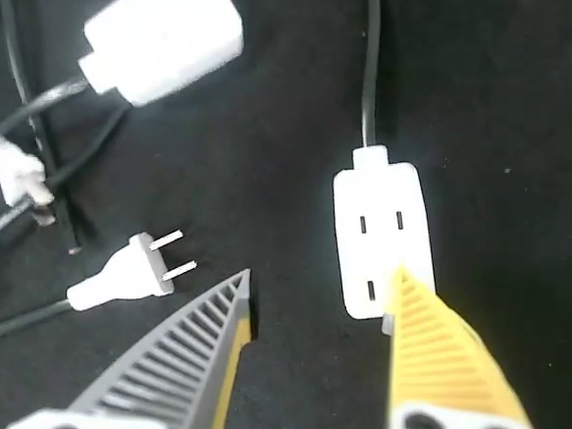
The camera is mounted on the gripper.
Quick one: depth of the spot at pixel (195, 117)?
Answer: 17.6cm, roughly.
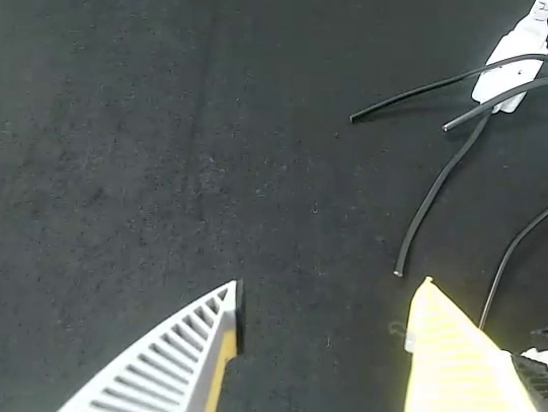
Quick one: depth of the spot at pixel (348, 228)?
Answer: 25.9cm, roughly.
